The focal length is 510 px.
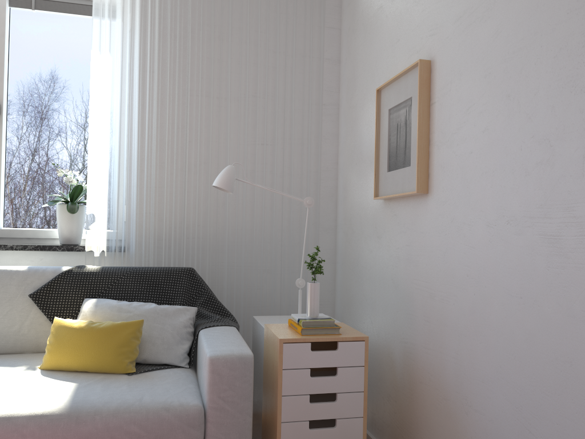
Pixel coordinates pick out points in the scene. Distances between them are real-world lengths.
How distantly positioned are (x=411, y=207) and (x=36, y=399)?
5.13 ft

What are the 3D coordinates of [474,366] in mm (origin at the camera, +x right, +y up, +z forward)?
(595, -452, 1655)

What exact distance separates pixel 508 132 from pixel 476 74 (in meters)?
0.29

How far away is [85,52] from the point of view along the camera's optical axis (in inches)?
117

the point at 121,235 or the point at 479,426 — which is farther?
the point at 121,235

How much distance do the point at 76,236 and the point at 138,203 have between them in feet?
1.32

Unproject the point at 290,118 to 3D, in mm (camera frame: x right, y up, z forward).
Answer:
(-11, 633, 2907)

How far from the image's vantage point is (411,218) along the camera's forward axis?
2118 mm

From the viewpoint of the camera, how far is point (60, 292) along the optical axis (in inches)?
92.0

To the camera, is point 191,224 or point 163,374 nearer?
point 163,374

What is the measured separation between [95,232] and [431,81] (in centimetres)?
182

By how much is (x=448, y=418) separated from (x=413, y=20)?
5.22 ft

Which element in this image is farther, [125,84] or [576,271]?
[125,84]

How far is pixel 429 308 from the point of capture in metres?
1.95

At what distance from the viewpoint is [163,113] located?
2.74 m

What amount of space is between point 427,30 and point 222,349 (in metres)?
1.47

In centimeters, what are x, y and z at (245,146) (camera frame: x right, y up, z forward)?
(-27, 46, 285)

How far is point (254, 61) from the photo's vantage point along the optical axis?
9.37 ft

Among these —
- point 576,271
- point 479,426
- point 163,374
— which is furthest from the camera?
point 163,374

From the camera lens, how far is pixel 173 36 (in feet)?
9.03

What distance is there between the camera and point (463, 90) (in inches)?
69.4

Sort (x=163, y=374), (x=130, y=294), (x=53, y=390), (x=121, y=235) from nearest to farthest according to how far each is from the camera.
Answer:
(x=53, y=390)
(x=163, y=374)
(x=130, y=294)
(x=121, y=235)

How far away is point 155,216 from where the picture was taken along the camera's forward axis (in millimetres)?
2754
